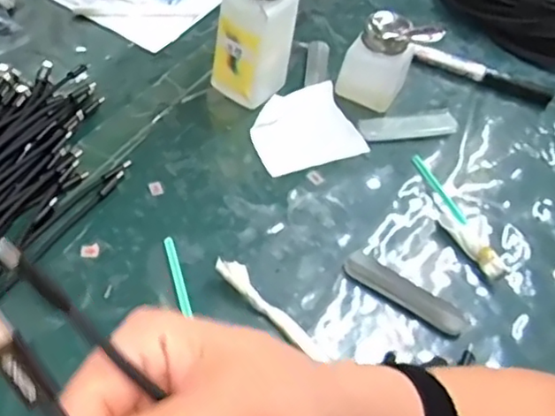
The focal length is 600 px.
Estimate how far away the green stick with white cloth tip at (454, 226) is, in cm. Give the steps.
Edges: (412, 161), (505, 275)
Actual span ≈ 11.4 cm
Apparent span = sqrt((505 - 412)^2 + (275 - 161)^2) = 147 px
Depth = focal length * actual span / apparent span = 600 * 11.4 / 147 = 46.5 cm
